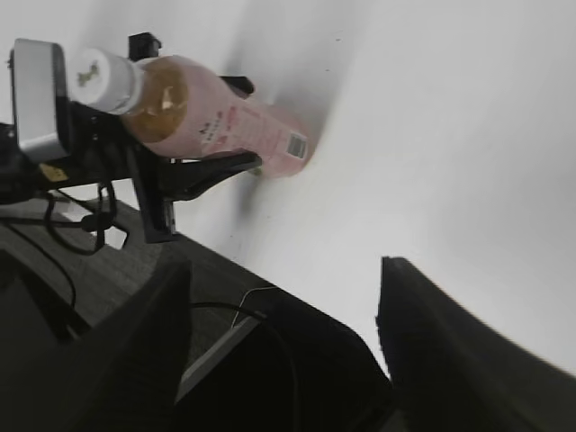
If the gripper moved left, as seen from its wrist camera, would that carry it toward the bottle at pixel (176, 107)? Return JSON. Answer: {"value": "yes"}
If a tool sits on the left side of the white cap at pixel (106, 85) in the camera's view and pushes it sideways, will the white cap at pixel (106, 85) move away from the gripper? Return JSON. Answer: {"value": "no"}
